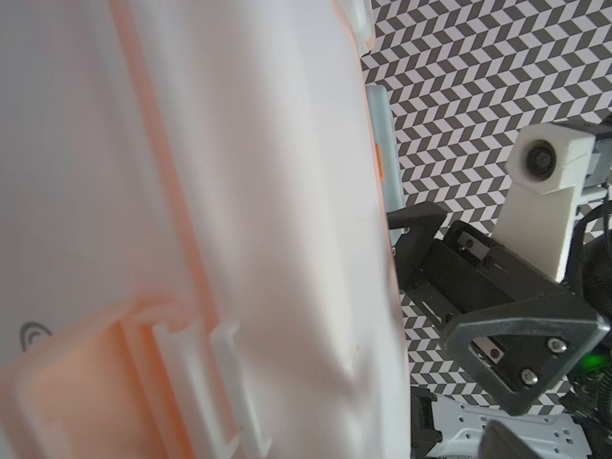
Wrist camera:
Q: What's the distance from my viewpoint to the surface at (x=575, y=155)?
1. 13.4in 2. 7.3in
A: 2
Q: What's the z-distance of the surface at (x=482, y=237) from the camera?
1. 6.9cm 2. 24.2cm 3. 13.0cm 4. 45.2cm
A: 2
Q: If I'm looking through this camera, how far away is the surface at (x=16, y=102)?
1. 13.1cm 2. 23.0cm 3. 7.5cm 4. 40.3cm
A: 3
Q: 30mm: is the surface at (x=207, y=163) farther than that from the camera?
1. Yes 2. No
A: 1
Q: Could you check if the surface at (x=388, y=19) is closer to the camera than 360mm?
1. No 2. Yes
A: 1
